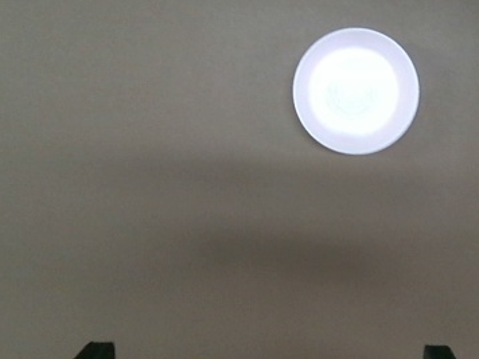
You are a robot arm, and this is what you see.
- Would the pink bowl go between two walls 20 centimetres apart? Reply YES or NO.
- YES.
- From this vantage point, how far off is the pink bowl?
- 53.5 centimetres.
